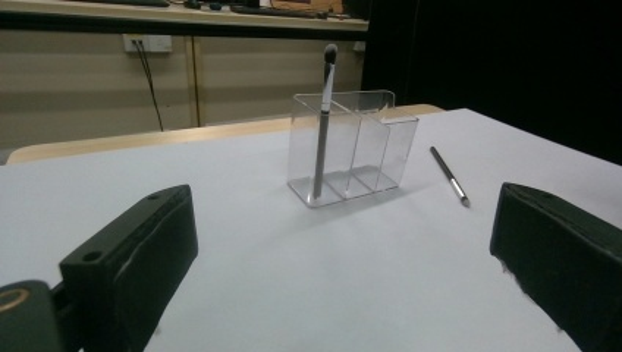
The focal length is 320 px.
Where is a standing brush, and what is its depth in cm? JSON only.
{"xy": [323, 122], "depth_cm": 27.7}
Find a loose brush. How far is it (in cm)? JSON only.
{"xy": [449, 176], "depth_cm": 41.2}
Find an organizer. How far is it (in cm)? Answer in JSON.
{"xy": [367, 147], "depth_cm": 31.8}
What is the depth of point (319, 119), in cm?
27.7
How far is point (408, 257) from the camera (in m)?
0.28
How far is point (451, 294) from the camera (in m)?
0.25
